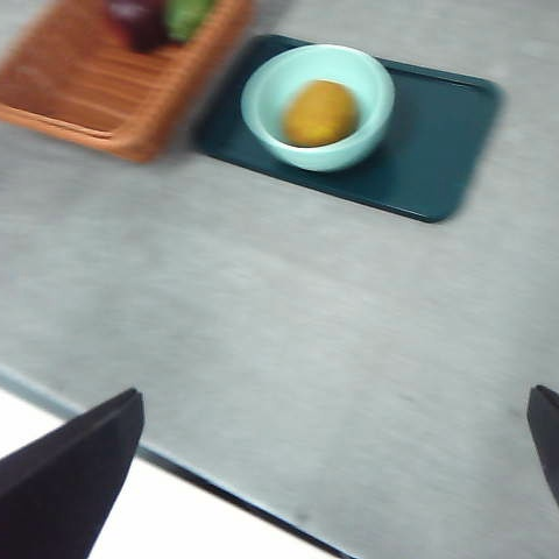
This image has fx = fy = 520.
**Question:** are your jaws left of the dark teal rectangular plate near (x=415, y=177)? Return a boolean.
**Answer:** True

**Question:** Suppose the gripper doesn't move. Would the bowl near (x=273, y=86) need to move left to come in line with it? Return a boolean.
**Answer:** False

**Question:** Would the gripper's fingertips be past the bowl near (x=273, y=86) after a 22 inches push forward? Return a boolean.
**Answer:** True

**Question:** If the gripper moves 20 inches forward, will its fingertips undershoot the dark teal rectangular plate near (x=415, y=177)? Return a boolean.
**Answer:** False

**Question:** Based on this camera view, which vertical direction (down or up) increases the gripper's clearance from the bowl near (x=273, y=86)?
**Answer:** Down.

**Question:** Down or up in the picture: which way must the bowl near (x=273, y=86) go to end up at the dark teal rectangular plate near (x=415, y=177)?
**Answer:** Down.

